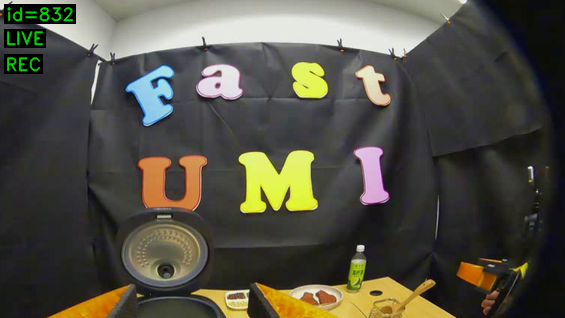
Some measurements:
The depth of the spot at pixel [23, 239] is 40.9 cm.
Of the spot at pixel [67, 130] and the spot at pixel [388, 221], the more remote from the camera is the spot at pixel [388, 221].
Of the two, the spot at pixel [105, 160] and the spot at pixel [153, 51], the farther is the spot at pixel [153, 51].
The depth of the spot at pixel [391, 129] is 114.9 cm.
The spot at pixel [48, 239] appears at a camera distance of 52.7 cm.
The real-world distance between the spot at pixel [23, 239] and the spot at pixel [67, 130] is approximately 58.0 cm.
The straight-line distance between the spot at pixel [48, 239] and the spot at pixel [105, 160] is 49.0 cm.
